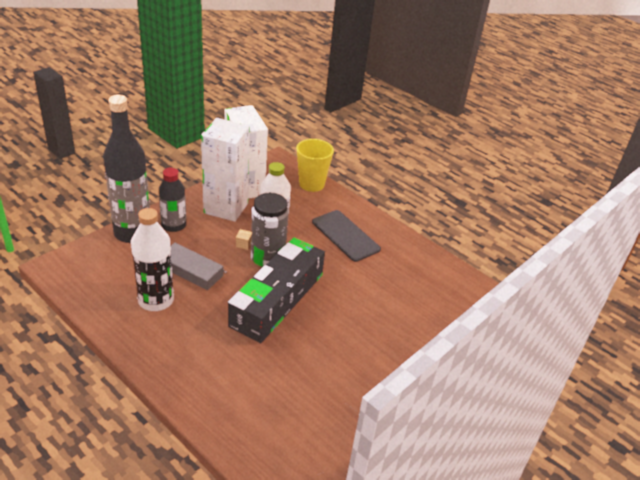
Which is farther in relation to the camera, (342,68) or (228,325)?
(342,68)

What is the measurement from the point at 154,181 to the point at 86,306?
1913 mm

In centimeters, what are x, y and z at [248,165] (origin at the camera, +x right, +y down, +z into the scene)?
(-15.0, -15.6, 146.1)

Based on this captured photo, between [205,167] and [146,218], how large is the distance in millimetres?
289

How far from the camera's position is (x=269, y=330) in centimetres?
123.0

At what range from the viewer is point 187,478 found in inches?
79.24

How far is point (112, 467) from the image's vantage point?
202.0 cm

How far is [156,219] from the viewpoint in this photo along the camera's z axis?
115.9 centimetres

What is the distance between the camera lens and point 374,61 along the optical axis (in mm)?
4012

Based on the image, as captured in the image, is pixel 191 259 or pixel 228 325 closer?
pixel 228 325

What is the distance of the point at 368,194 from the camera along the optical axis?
3.161 meters

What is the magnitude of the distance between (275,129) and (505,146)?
1.182m

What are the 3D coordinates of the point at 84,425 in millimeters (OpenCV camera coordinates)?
(-715, 563, 2118)

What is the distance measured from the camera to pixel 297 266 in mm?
1286

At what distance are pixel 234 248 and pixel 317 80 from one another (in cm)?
272.9

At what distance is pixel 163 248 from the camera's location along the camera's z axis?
1.181 meters

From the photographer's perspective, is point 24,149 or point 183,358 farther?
point 24,149
